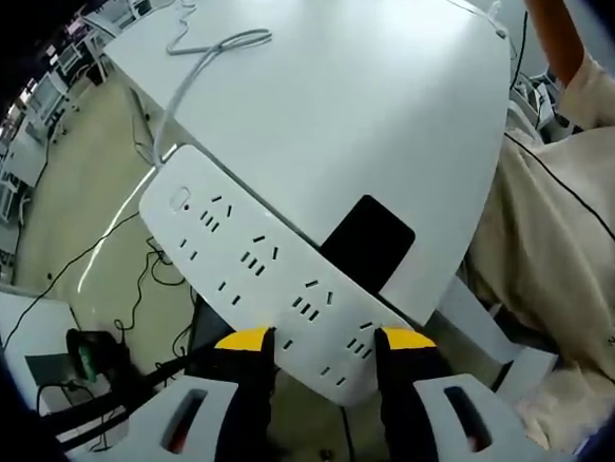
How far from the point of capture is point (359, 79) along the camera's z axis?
188 mm

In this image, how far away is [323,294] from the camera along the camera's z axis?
127 millimetres

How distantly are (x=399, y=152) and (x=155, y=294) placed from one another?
834 millimetres

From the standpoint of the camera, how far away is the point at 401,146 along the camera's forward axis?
0.550ft

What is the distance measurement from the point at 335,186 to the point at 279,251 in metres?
0.063

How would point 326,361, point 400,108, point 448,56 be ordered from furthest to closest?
point 448,56
point 400,108
point 326,361

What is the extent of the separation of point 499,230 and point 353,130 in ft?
0.839

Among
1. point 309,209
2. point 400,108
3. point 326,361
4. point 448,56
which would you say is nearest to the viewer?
point 326,361

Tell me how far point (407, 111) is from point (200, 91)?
0.714 feet

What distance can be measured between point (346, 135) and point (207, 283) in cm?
15.3

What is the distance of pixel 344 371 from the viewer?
11.7 cm

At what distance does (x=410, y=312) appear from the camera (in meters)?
0.137

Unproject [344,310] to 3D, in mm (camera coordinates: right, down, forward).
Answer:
(21, 47, 124)

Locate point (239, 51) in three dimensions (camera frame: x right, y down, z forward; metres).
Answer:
(-0.091, -0.229, 0.205)

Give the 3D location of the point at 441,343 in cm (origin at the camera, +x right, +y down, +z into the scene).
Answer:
(17.4, 15.1, 22.6)

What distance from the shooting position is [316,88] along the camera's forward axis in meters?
0.183

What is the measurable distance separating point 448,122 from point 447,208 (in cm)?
10.5

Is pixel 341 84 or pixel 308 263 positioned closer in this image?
pixel 308 263

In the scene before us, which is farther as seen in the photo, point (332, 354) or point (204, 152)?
point (204, 152)

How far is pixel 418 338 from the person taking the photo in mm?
82

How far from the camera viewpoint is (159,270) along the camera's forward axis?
0.657 m

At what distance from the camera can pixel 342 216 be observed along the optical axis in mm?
152

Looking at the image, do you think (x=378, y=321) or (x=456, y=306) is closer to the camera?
(x=378, y=321)
